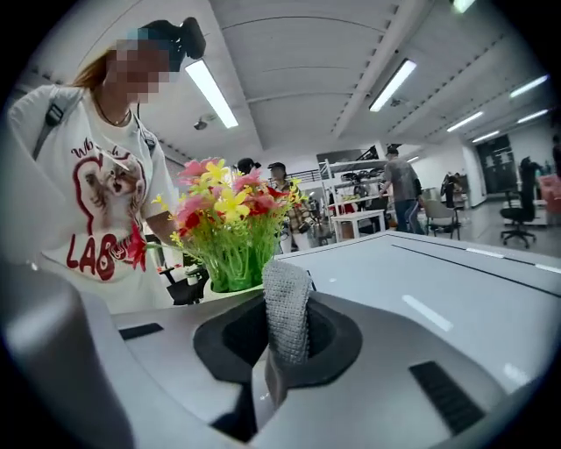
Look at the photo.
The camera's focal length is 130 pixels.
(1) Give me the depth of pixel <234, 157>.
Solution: 3.55 m
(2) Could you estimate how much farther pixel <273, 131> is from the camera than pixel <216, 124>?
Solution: 0.69 m
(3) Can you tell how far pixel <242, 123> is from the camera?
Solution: 2.06 m
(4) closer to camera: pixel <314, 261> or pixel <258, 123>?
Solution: pixel <314, 261>
